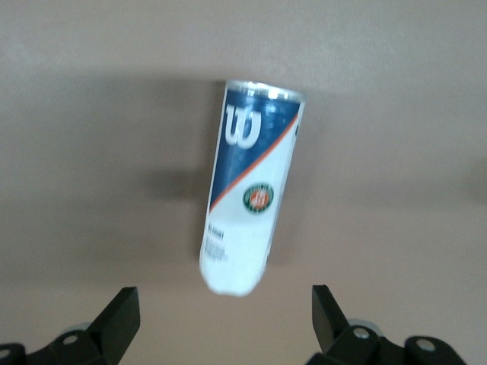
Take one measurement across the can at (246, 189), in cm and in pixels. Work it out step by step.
Real size ≈ 6.8 cm
Opposite edges: (210, 183), (282, 195)
Size in the image = √((282 − 210)² + (195 − 183)²) = 73 px
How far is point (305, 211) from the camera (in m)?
0.343
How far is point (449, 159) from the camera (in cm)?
31.9
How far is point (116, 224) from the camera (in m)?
0.353
